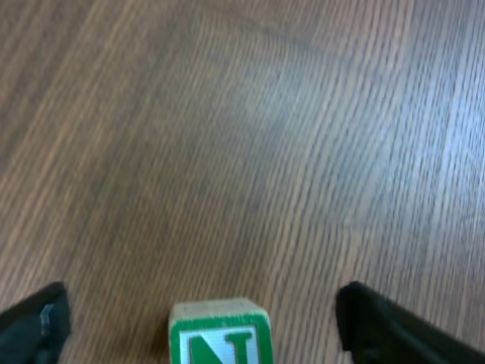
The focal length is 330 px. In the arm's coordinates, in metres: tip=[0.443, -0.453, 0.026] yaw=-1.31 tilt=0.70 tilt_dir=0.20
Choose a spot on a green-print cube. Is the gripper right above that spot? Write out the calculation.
Green-print cube: pixel (220, 329)
Going straight down, the gripper lands at: (201, 290)
Offset right in the image ≈ 0.005 m
Offset up in the image ≈ -0.009 m
Image right, in the arm's axes = (cos(yaw), sin(yaw)) = (cos(-1.31), sin(-1.31)) = (0.258, -0.966)
Image up, in the arm's axes = (-sin(yaw), cos(yaw)) = (0.966, 0.258)
Move = offset right × image right + offset up × image up = 0.005 × (0.258, -0.966) + (-0.009) × (0.966, 0.258) = (-0.007, -0.007) m
Target = tip + move = (0.443, -0.453) + (-0.007, -0.007) = (0.436, -0.460) m
Distance to move = √((-0.007)² + (-0.007)²) = 0.010 m
Lined up (within 0.02 m)? 0.010 < 0.02, so yes
